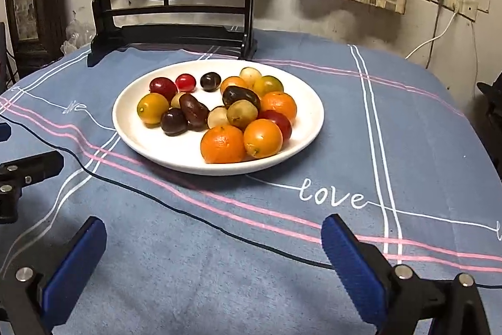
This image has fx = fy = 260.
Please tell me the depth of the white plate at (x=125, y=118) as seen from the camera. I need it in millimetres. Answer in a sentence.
The white plate at (x=125, y=118) is at a depth of 297 millimetres.

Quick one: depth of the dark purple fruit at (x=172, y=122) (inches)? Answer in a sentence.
From the viewpoint of this photo, the dark purple fruit at (x=172, y=122) is 11.2 inches away.

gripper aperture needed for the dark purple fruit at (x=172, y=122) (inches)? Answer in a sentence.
To fit around the dark purple fruit at (x=172, y=122), the fingers should spread 1.2 inches.

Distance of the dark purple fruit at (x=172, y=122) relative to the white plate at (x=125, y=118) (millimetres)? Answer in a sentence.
The dark purple fruit at (x=172, y=122) lies at a distance from the white plate at (x=125, y=118) of about 61 millimetres.

